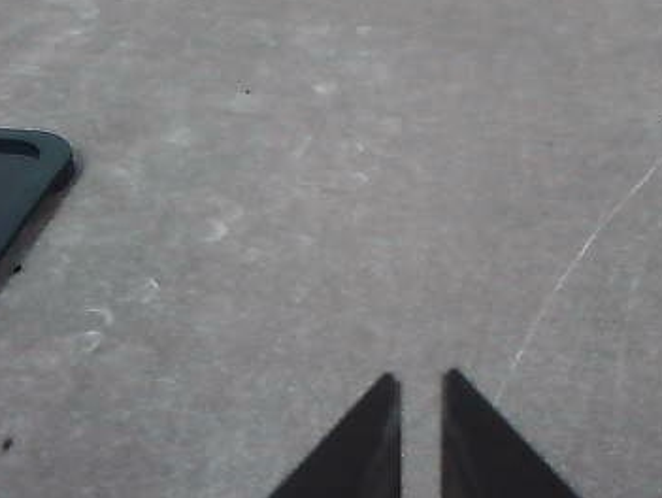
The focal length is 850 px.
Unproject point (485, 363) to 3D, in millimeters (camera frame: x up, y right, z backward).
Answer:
(-40, 54, -295)

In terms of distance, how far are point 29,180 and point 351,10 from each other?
0.27 m

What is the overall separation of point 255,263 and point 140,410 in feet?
0.27

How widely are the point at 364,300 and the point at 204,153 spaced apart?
0.416ft

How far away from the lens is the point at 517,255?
34.4 cm

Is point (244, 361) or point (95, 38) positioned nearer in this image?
point (244, 361)

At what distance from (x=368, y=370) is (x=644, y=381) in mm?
95

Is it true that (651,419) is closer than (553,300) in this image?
Yes

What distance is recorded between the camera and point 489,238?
35.4 centimetres

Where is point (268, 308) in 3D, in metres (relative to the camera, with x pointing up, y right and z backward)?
(-0.022, -0.023, -0.317)

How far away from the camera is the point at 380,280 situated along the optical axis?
0.33 meters

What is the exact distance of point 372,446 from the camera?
0.325 ft

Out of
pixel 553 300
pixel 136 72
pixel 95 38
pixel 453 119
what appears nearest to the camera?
pixel 553 300

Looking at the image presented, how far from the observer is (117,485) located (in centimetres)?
25.6

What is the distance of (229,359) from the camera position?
11.66 inches

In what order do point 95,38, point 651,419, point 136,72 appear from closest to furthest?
point 651,419, point 136,72, point 95,38

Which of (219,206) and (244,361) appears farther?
(219,206)

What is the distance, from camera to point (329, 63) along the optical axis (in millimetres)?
489

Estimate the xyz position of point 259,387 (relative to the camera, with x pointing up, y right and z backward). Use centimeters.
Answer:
(-4.5, -2.3, -28.6)

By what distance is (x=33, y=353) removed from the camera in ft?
0.98

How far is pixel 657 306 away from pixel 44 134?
276mm

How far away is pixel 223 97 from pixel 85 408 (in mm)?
215

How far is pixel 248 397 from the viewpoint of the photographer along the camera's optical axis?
0.28 metres
